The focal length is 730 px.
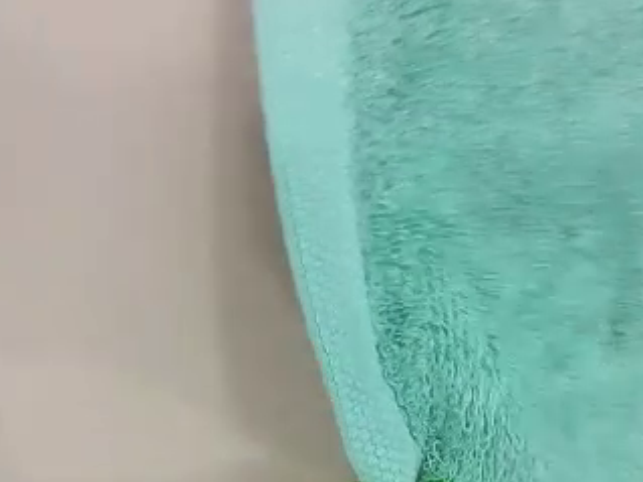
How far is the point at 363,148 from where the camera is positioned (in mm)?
132

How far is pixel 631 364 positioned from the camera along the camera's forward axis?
0.464 ft

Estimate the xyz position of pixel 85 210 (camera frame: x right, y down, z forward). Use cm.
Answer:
(-5.2, -0.8, 15.6)

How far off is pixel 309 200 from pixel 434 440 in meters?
0.054

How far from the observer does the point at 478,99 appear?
13.1 centimetres

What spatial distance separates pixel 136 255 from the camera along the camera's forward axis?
0.520 ft

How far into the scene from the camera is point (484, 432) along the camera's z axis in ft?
0.464

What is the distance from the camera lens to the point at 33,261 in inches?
6.27

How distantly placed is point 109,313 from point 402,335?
0.068 metres

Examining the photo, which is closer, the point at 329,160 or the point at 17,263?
the point at 329,160

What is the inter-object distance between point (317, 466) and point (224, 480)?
23 mm

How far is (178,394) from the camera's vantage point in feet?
0.544

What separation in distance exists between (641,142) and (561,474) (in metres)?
0.073

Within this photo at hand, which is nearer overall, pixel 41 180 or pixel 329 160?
pixel 329 160

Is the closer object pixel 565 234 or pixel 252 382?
pixel 565 234

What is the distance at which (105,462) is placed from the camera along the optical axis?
0.171m

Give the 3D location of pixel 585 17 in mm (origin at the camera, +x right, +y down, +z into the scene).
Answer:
(48, -43, 127)

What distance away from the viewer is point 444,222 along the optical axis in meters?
0.135

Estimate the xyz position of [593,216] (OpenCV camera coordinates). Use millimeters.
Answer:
(52, -6, 135)

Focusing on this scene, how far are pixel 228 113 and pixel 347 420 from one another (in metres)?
0.067

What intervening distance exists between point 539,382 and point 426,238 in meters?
0.038
